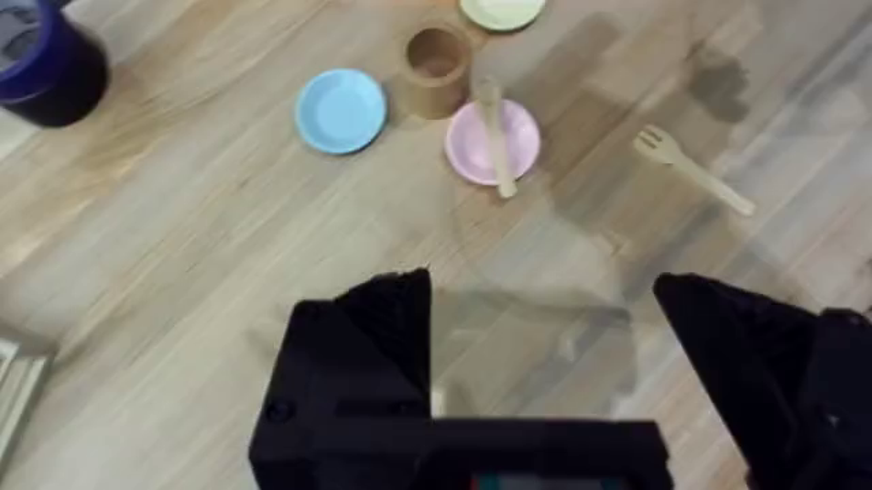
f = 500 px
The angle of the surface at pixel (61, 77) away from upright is 3°.
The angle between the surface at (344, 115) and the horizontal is 1°.
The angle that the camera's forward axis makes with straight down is 12°.
